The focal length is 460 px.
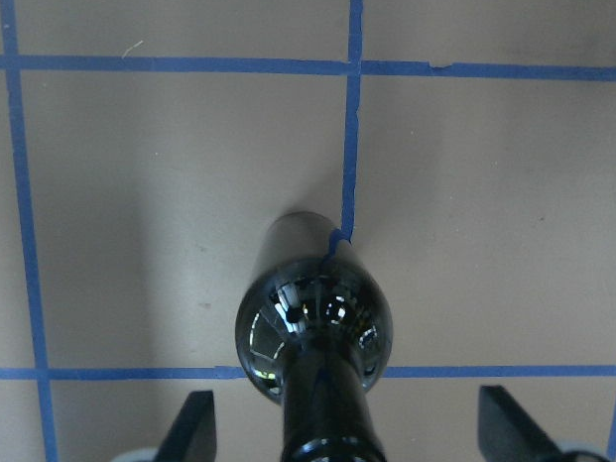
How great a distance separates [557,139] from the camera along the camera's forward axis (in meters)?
0.342

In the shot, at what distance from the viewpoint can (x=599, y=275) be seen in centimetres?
36.6

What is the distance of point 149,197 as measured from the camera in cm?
34.3

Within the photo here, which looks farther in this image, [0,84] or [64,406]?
[64,406]

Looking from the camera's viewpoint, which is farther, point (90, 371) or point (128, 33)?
point (90, 371)

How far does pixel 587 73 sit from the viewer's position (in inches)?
13.09

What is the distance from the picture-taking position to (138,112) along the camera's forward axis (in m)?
0.330

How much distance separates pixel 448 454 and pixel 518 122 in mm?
284

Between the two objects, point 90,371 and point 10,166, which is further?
point 90,371

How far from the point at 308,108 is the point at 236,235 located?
109 mm

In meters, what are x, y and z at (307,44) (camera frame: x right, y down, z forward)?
(-0.001, -0.132, 0.323)

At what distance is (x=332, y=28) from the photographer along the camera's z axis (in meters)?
0.322

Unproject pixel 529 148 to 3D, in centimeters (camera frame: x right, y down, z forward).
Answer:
(16.7, -6.2, 34.3)

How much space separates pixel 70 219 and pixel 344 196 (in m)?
0.206

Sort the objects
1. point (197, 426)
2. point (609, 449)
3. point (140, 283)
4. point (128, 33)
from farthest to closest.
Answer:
point (609, 449), point (140, 283), point (128, 33), point (197, 426)

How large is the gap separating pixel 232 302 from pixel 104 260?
0.102 m

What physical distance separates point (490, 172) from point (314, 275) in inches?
8.24

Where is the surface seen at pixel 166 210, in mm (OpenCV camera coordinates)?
(-106, -15, 346)

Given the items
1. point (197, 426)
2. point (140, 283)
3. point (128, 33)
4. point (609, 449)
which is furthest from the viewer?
point (609, 449)

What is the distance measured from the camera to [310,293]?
19.4cm

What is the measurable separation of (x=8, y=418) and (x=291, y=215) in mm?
289

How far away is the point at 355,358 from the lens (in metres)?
0.179

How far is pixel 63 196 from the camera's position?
0.341 metres
